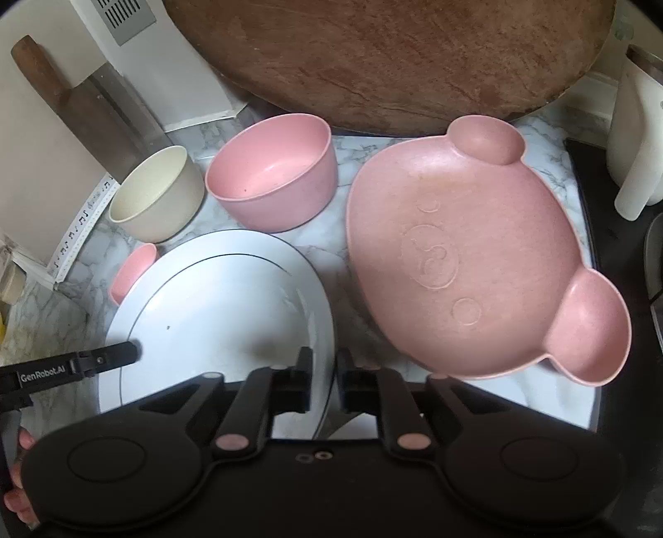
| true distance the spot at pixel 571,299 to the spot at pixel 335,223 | 19.1 centimeters |
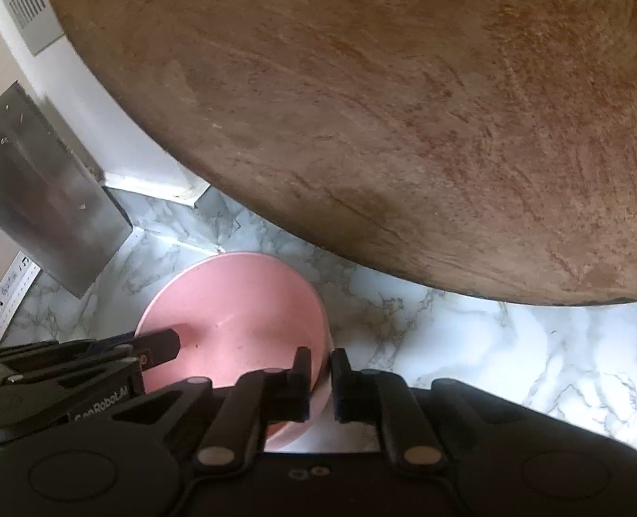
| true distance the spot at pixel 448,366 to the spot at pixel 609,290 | 11.1 centimeters |
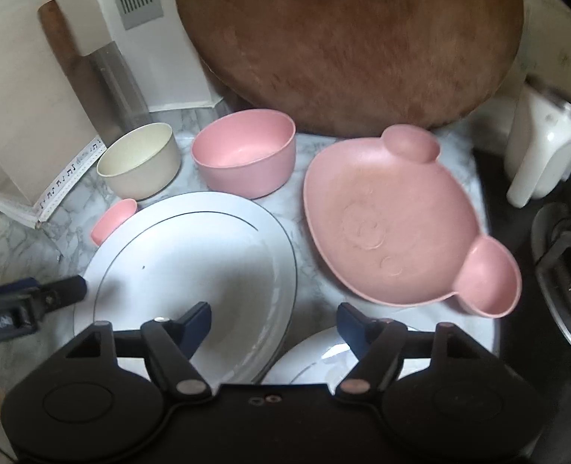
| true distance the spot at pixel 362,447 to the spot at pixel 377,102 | 33.4 centimeters |
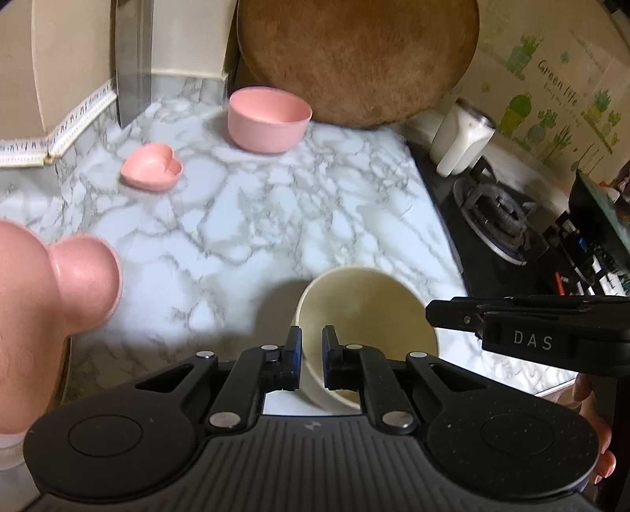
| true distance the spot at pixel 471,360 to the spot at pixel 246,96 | 44.8 centimeters |
